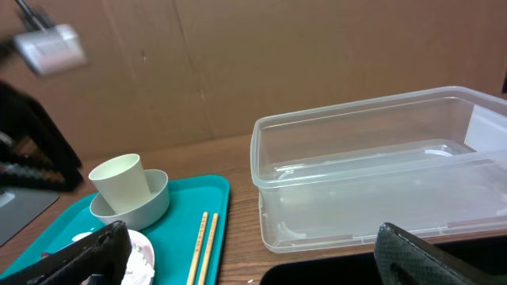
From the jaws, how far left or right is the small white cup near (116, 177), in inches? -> left by 7.7
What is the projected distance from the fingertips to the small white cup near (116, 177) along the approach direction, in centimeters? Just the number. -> 24.1
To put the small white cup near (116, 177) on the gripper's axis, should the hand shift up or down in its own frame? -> down
